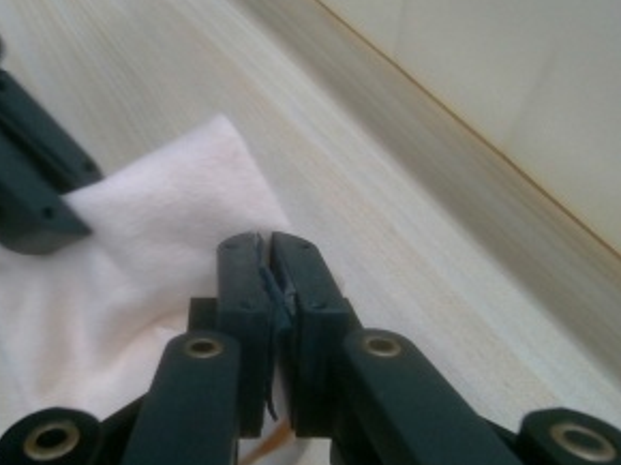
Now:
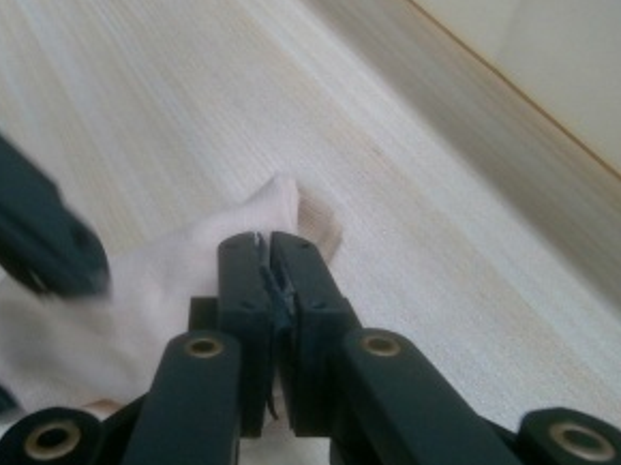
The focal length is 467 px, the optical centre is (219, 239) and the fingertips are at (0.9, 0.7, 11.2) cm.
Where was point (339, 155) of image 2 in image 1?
[354, 233]
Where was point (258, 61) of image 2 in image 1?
[266, 132]
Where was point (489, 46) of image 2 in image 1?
[496, 133]
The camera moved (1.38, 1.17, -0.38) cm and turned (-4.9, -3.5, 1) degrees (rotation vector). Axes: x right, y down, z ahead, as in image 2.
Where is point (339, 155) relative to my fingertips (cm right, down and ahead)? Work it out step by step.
Match in image 1: (354, 233)
Lens distortion: small
Corrected for the turn = (354, 233) rotated by (4.9, 3.5, -1) degrees = (386, 190)
Disparity in x = 386 - 339 = 47 px
Pixels from centre = 386 - 219 = 167 px
Depth = (focal length × move right - pixels from centre × move ahead) / disparity = (467 × 1.38 - 167 × (-0.38)) / 47 = (644.46 - (-63.46)) / 47 = 707.92 / 47 = 15.1 cm
Right of the camera = (x - centre x) × depth / focal length = (339 - 219) × 15.1 / 467 = 3.9 cm
Down from the camera = (y - centre y) × depth / focal length = (155 - 239) × 15.1 / 467 = -2.7 cm
Offset = (right, down, depth) - fingertips = (3.9, -2.7, 15.1) - (0.9, 0.7, 11.2) = (3.0, -3.4, 3.9) cm
If I closed now, would that point be between the fingertips? no
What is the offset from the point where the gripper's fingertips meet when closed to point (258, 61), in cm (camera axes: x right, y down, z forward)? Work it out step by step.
Match in image 1: (266, 132)
Lens distortion: small
Corrected for the turn = (266, 132) rotated by (4.9, 3.5, -1) degrees = (294, 87)
Disparity in x = 294 - 258 = 36 px
Pixels from centre = 294 - 219 = 75 px
Depth = (focal length × move right - pixels from centre × move ahead) / disparity = (467 × 1.38 - 75 × (-0.38)) / 36 = (644.46 - (-28.5)) / 36 = 672.96 / 36 = 18.7 cm
Right of the camera = (x - centre x) × depth / focal length = (258 - 219) × 18.7 / 467 = 1.6 cm
Down from the camera = (y - centre y) × depth / focal length = (61 - 239) × 18.7 / 467 = -7.1 cm
Offset = (right, down, depth) - fingertips = (1.6, -7.1, 18.7) - (0.9, 0.7, 11.2) = (0.7, -7.8, 7.5) cm
If I closed now, would that point be between the fingertips? no
